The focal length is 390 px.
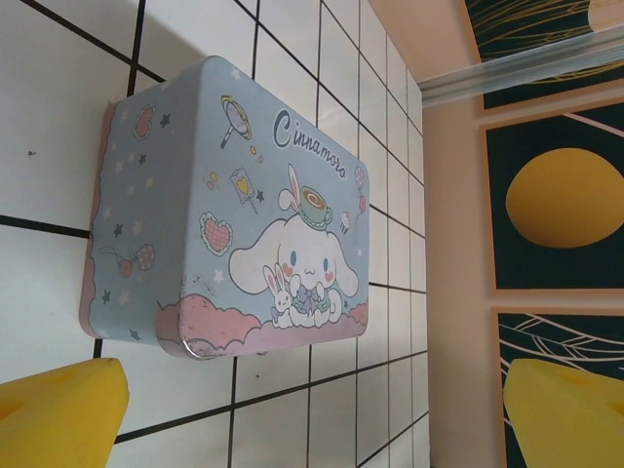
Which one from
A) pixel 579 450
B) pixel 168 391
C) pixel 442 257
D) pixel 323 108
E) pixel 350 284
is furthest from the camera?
pixel 442 257

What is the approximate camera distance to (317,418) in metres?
0.352

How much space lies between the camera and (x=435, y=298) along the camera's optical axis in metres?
0.728

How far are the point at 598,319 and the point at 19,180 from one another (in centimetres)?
74.4

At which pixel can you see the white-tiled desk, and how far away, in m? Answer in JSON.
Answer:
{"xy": [58, 107], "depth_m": 0.180}

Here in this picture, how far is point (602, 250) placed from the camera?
2.024 ft

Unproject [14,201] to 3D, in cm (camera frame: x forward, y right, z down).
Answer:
(16.2, -12.6, -1.5)

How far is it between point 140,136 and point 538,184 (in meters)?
0.700

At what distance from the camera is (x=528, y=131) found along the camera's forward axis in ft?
2.309

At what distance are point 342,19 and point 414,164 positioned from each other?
297mm

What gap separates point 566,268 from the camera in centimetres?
63.6

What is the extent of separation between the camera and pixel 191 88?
0.161 m

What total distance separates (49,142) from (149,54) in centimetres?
8.5

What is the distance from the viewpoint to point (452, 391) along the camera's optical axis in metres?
0.684

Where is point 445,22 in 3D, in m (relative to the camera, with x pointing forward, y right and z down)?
(0.631, 0.223, -0.352)

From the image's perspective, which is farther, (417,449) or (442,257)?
(442,257)

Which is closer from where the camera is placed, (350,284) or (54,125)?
(54,125)

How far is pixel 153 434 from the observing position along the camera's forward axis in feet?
0.689

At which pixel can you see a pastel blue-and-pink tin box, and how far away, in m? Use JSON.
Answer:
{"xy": [234, 205], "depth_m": 0.169}
